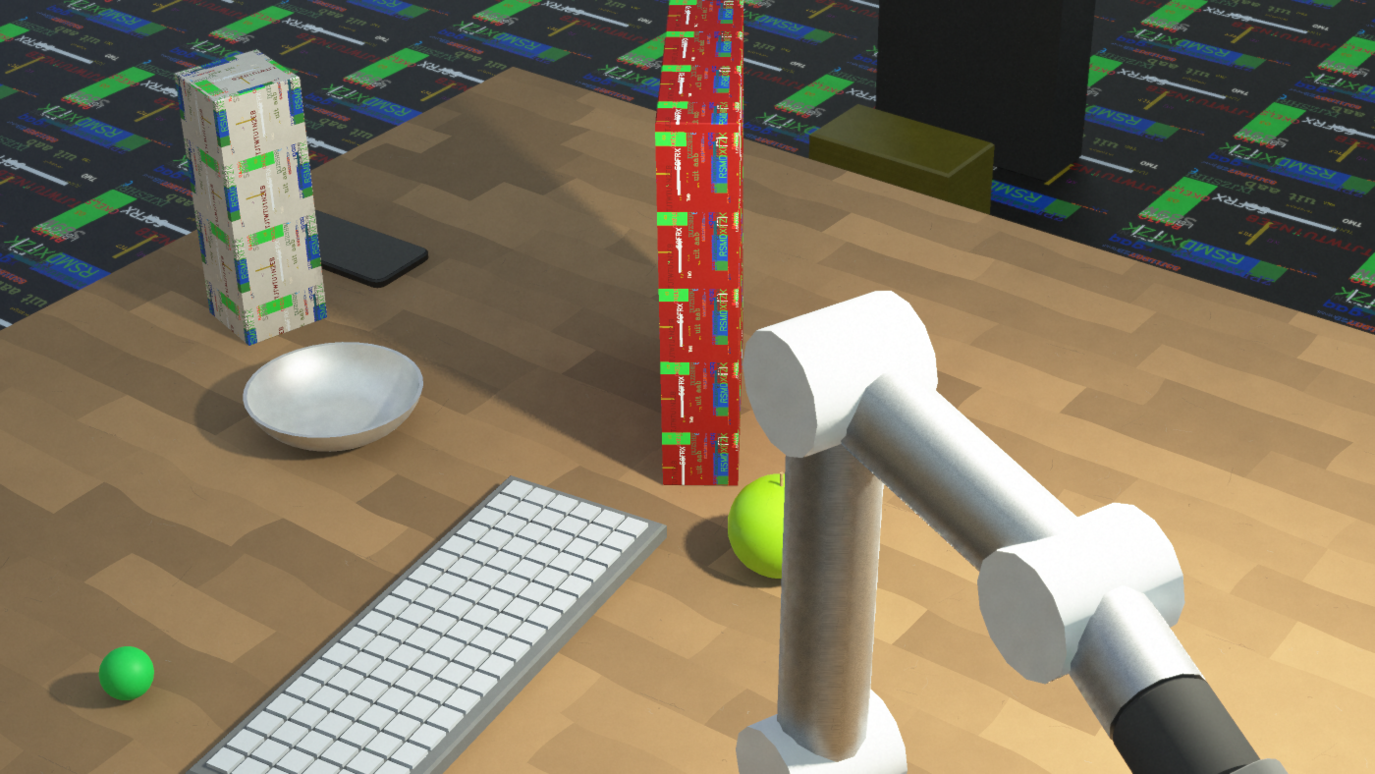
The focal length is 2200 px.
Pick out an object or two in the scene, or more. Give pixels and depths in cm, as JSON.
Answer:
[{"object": "phone", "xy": [364, 251], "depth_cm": 188.0}, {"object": "bowl", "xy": [333, 395], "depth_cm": 169.4}]

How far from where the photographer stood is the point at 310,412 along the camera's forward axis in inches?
65.95

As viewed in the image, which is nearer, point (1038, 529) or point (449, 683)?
point (1038, 529)

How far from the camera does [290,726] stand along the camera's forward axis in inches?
53.15

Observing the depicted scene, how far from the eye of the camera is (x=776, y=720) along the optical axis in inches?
45.33

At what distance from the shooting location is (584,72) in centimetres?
414.5

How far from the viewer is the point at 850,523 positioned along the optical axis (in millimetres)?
1051

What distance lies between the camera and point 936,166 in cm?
325.4

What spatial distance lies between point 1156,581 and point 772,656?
49.3 centimetres

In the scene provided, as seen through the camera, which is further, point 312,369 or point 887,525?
point 312,369

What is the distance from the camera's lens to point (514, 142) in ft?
6.808

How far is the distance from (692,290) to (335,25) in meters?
3.002

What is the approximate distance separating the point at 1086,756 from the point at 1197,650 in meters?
0.133

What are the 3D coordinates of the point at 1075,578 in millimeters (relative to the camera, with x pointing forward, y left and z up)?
(952, -168, -83)

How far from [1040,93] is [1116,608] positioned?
2804mm

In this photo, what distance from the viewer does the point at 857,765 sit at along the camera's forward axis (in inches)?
44.92

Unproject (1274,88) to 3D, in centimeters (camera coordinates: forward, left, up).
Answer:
(404.4, -108.1, 54.9)

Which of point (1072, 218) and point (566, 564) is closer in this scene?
point (566, 564)
